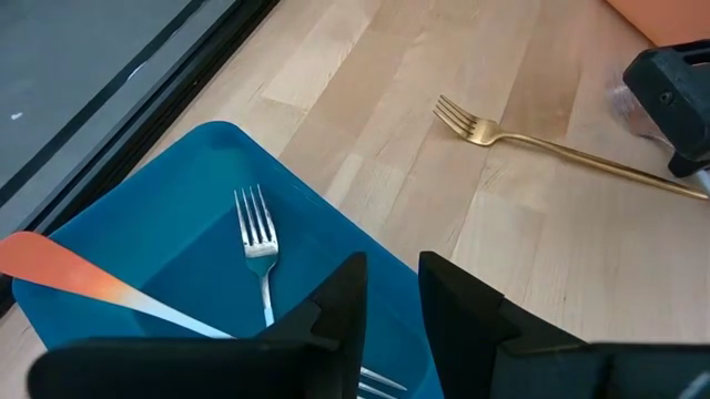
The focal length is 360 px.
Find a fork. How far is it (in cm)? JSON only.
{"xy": [257, 237], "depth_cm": 23.3}
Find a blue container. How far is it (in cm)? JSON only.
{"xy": [168, 255], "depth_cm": 23.2}
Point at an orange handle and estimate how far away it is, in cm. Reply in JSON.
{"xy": [56, 266], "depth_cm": 16.7}
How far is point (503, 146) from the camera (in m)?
0.262
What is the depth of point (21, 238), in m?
0.165
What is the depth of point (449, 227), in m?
0.234
